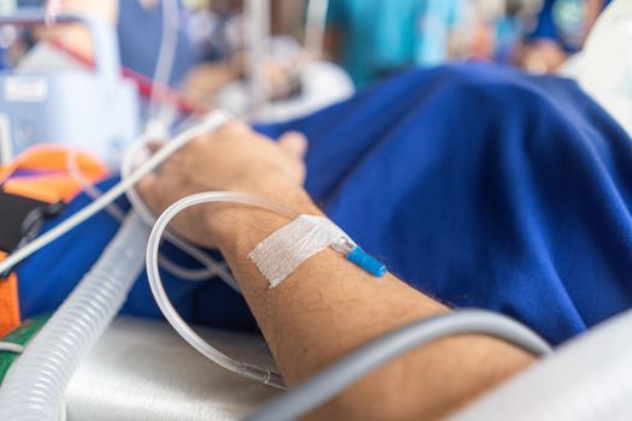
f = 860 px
The width across the adhesive tape on arm at x=293, y=247 works out to 2.3 cm.
The distance between the lens and the adhesive tape on arm at x=293, y=247 is 49.0 cm.
